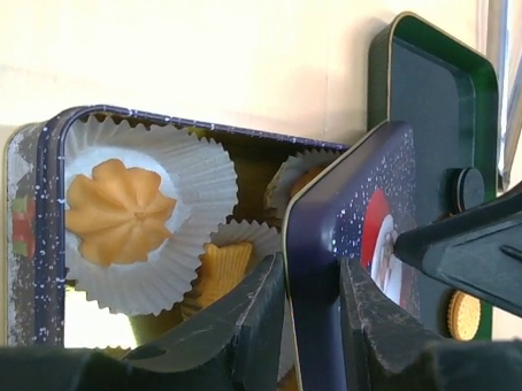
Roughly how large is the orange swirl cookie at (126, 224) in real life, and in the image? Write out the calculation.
True size ≈ 3.6 cm
Edges: (95, 167), (146, 260)
Size in pixels = √((146 - 95)² + (260 - 167)²) = 106 px
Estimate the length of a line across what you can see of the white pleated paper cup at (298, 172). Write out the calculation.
True size ≈ 3.5 cm
Edges: (266, 208), (319, 150)
Size in pixels = √((319 - 266)² + (208 - 150)²) = 79 px
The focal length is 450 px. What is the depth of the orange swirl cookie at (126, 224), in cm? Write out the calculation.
Depth = focal length · true size / size in pixels = 450 · 3.6 / 106 = 15.3 cm
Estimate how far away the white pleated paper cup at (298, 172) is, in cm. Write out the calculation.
Depth = focal length · true size / size in pixels = 450 · 3.5 / 79 = 19.9 cm
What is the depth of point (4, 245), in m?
0.15
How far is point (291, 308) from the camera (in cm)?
14.2
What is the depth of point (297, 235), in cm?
13.7
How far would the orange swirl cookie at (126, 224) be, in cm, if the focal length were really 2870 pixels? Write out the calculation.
Depth = focal length · true size / size in pixels = 2870 · 3.6 / 106 = 97.5 cm
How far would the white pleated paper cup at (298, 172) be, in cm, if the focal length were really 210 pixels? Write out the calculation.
Depth = focal length · true size / size in pixels = 210 · 3.5 / 79 = 9.3 cm
